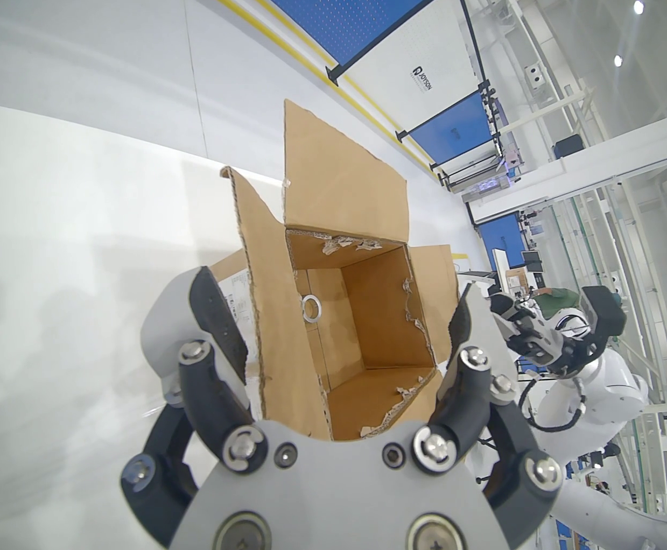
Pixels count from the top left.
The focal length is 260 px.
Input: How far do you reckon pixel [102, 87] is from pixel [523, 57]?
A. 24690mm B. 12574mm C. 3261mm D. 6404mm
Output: D.
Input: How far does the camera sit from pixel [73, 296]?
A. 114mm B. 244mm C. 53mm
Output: B.
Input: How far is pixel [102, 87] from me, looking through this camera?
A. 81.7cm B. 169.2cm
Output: A.
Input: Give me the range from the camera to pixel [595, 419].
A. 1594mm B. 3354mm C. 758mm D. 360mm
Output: D.
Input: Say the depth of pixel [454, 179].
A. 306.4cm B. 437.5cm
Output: B.
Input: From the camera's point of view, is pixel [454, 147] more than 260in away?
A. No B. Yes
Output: A.
